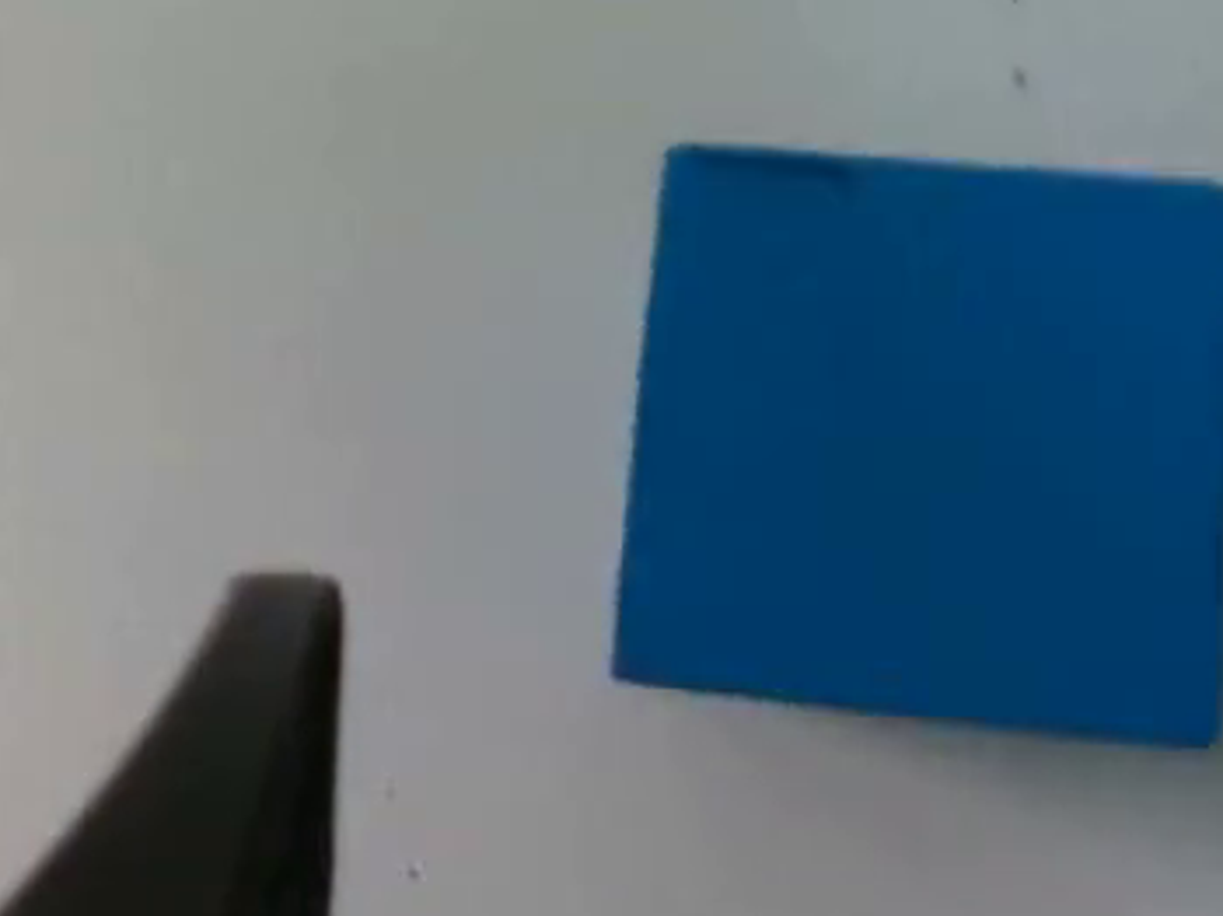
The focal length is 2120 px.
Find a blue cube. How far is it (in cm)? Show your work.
Pixel: (934, 470)
Edge pixels: (914, 712), (959, 165)
Size in the image = √((959 − 914)² + (712 − 165)²) = 549 px
True size ≈ 4.5 cm
Depth = focal length × true size / size in the image = 2120 × 4.5 / 549 = 17.4 cm
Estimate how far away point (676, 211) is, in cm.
18.5
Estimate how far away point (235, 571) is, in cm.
23.7
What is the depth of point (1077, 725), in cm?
16.9
